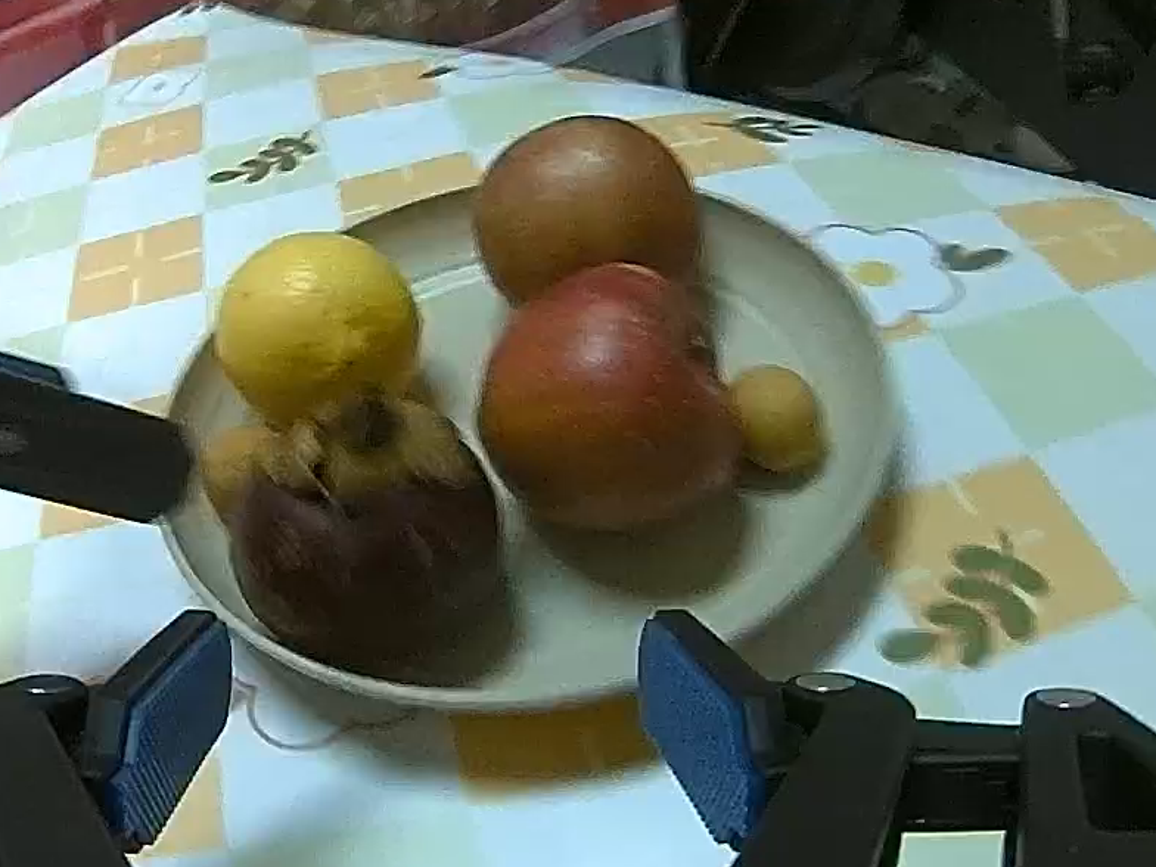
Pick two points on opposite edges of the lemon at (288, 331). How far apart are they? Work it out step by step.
Real size ≈ 5.5 cm
Endpoints: (215, 357), (410, 289)
Size in the image = √((410 − 215)² + (357 − 289)²) = 207 px
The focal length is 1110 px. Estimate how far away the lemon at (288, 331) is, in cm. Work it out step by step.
Depth = focal length × real size / size in the image = 1110 × 5.5 / 207 = 29.5 cm
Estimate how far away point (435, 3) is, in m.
1.04
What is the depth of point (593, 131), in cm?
29.7
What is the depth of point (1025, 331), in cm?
29.4
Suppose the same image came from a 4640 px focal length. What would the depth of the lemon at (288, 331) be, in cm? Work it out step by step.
Depth = focal length × real size / size in the image = 4640 × 5.5 / 207 = 123.3 cm
